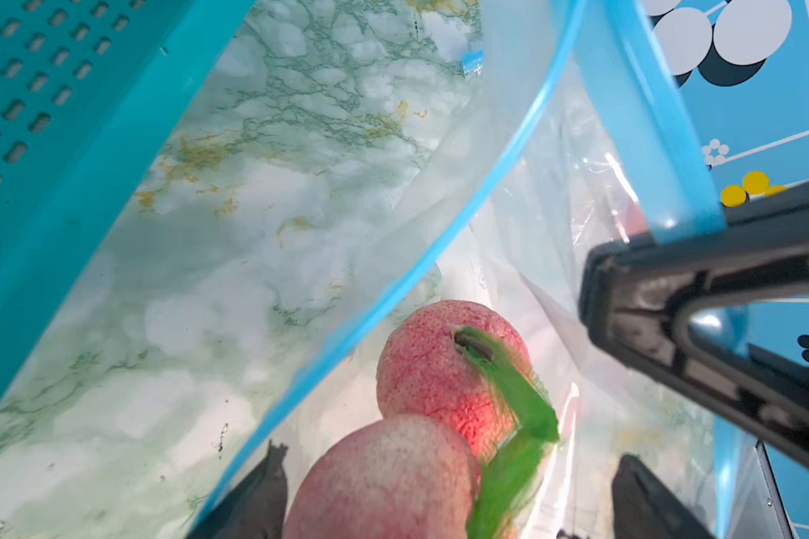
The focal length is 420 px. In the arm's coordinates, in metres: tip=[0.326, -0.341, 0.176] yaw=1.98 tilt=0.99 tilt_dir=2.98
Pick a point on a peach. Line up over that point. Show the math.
Peach: at (429, 383)
Where the gripper would land: (398, 466)
Gap right in the image ≈ 0.032 m
Gap up in the image ≈ 0.020 m
Image right, in the arm's axes = (cos(yaw), sin(yaw)) = (cos(1.98), sin(1.98)) = (-0.398, 0.917)
Image up, in the arm's axes = (-sin(yaw), cos(yaw)) = (-0.917, -0.398)
Move = gap right × image right + gap up × image up = 0.032 × (-0.398, 0.917) + 0.020 × (-0.917, -0.398) = (-0.031, 0.021) m
Target = tip + move = (0.326, -0.341) + (-0.031, 0.021) = (0.295, -0.320) m
Length of the move = √((-0.031)² + 0.021²) = 0.037 m
Lined up already (within 0.02 m)? 0.037 ≥ 0.02, so no
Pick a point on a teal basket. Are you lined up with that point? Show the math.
Teal basket: at (32, 18)
Where the gripper would land: (398, 466)
Gap right in the image ≈ -0.115 m
Gap up in the image ≈ 0.170 m
Image right, in the arm's axes = (cos(yaw), sin(yaw)) = (cos(1.98), sin(1.98)) = (-0.398, 0.917)
Image up, in the arm's axes = (-sin(yaw), cos(yaw)) = (-0.917, -0.398)
Move = gap right × image right + gap up × image up = -0.115 × (-0.398, 0.917) + 0.170 × (-0.917, -0.398) = (-0.110, -0.173) m
Target = tip + move = (0.326, -0.341) + (-0.110, -0.173) = (0.216, -0.514) m
Length of the move = √((-0.110)² + (-0.173)²) = 0.205 m
Lined up (within 0.02 m)? 0.205 ≥ 0.02, so no
